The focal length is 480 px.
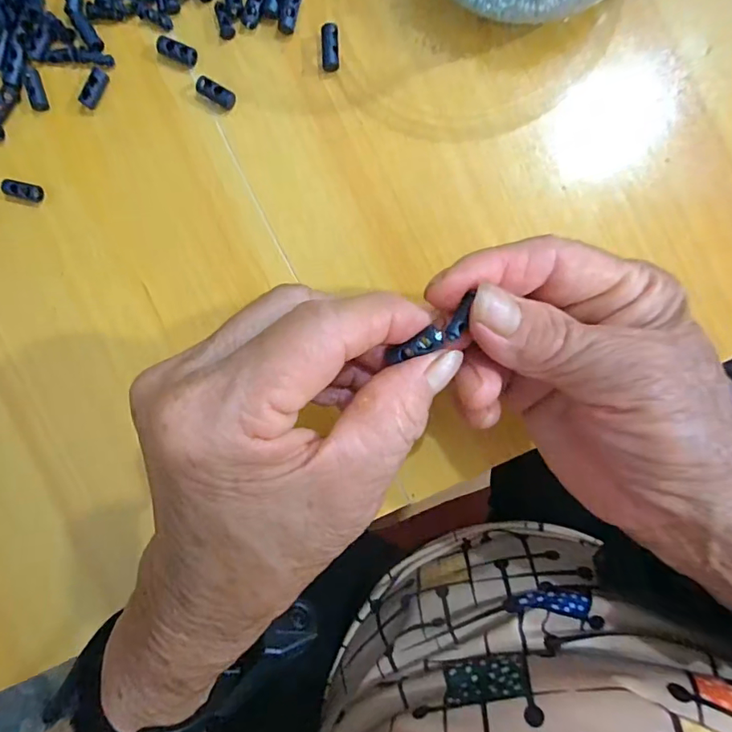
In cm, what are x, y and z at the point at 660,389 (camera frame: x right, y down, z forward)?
(8.5, 0.7, 14.7)

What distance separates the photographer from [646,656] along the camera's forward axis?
9.31 inches

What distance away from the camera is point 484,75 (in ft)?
0.72

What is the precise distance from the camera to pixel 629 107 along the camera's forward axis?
222 millimetres

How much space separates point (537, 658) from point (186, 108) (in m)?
0.31

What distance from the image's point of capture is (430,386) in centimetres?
15.2

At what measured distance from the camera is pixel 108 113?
0.742 ft

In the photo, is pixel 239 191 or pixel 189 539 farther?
pixel 239 191

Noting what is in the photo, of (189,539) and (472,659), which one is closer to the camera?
(189,539)

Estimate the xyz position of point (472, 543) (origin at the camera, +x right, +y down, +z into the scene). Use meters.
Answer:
(0.066, 0.112, 0.312)

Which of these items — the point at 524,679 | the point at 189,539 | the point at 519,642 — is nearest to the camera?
the point at 189,539

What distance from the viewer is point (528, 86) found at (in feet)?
0.72

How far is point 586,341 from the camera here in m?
0.15

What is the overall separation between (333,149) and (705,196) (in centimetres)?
16.8

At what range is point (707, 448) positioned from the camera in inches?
6.02

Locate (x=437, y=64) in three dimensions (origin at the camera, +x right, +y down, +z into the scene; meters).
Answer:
(0.032, -0.140, 0.221)

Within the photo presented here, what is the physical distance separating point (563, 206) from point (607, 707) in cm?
20.8

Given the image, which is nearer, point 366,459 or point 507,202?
point 366,459

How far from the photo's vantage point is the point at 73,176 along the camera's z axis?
229mm

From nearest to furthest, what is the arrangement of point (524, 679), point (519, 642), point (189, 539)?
point (189, 539) < point (524, 679) < point (519, 642)

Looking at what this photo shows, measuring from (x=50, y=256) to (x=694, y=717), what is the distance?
1.121ft

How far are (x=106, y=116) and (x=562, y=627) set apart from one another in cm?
33.9

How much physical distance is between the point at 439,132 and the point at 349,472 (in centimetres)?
16.7
